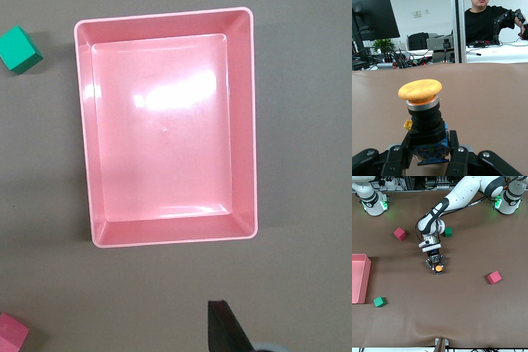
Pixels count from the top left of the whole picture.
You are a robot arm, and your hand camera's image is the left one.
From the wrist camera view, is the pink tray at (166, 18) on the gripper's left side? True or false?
False
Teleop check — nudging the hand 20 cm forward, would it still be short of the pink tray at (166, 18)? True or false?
True
